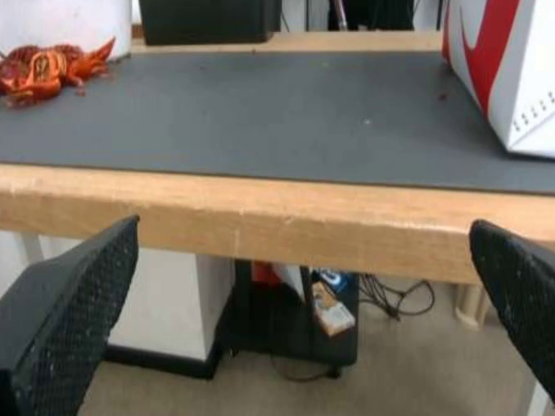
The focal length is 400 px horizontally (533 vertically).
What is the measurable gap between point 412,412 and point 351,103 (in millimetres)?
930

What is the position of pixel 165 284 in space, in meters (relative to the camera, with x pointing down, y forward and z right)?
(0.162, 1.122, -0.316)

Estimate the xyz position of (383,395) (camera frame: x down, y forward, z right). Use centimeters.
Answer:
(39.7, 112.7, 29.8)

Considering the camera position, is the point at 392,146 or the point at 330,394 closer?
the point at 392,146

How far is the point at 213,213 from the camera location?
0.200m

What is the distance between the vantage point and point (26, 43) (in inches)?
20.17

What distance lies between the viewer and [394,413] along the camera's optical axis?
1084 mm

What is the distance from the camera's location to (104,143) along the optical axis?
286mm

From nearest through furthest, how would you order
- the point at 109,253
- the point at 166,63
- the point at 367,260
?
the point at 109,253 → the point at 367,260 → the point at 166,63

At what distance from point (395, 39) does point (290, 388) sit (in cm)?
79.1

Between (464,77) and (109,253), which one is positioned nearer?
(109,253)

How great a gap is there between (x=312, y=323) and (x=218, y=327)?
29.1 cm

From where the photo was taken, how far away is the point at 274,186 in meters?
0.216

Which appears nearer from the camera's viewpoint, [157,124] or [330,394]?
[157,124]

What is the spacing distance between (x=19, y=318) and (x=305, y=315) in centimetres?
121.0

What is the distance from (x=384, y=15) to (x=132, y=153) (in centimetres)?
175.9

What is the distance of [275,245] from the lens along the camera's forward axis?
0.197m

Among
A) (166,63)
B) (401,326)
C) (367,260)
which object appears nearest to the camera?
(367,260)

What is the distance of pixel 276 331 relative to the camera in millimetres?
1214

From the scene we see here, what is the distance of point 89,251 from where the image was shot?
9.5 cm

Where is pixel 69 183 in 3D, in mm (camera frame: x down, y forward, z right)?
(-11, 233, -123)

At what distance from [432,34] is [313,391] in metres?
0.783

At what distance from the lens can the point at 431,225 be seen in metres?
0.177
